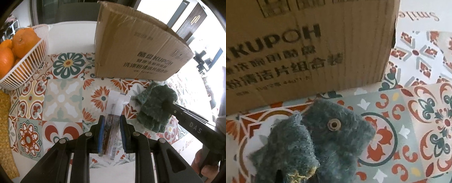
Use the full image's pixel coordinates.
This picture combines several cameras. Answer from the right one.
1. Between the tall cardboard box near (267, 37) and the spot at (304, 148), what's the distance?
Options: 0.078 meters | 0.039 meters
0.078 meters
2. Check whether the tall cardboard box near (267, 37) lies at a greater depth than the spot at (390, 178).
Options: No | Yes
No
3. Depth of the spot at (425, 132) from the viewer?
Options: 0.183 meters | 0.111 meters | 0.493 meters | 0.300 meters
0.183 meters
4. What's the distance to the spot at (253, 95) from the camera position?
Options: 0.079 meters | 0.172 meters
0.172 meters
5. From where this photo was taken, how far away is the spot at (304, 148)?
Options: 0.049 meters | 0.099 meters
0.099 meters
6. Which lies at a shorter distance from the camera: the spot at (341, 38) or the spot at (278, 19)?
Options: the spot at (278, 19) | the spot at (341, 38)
the spot at (278, 19)
